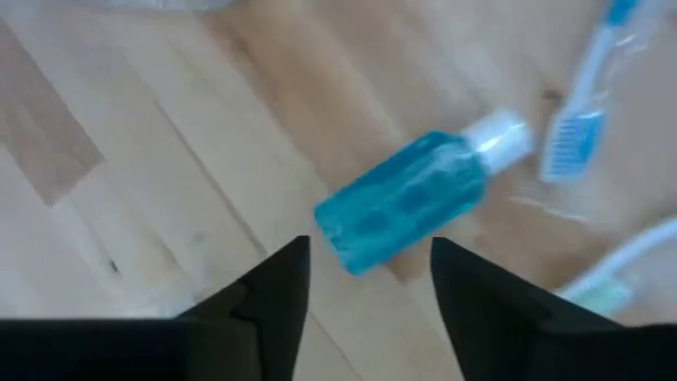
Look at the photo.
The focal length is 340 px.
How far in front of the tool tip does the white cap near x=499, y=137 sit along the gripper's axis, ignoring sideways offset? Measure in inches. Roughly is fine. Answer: 2
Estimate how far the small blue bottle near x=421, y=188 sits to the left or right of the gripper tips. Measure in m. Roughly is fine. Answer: right by 0.02
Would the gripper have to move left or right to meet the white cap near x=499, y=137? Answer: right
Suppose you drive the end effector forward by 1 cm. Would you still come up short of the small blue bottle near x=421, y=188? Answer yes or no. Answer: Yes.
